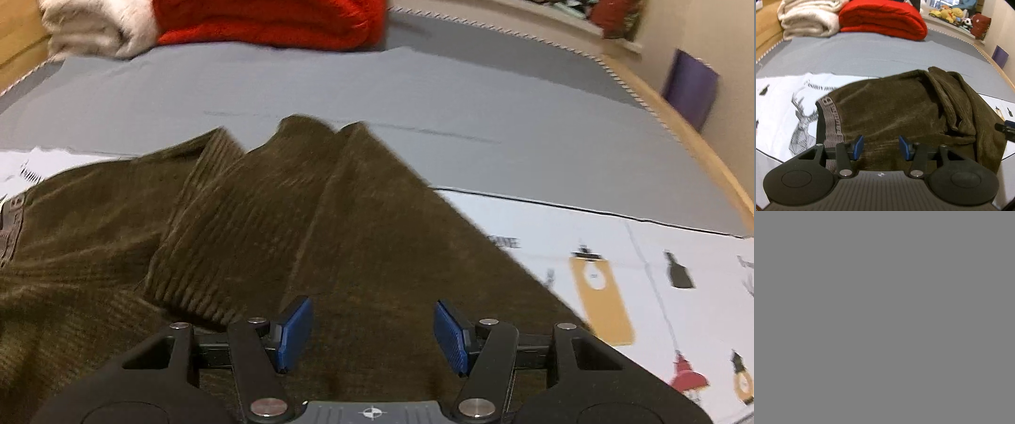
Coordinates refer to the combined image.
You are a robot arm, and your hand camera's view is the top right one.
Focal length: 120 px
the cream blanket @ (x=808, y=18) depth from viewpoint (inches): 20
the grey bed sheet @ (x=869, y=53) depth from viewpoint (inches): 20
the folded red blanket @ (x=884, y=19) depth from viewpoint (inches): 23
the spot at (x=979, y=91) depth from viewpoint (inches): 17
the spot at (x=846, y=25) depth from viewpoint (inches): 25
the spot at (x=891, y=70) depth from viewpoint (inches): 17
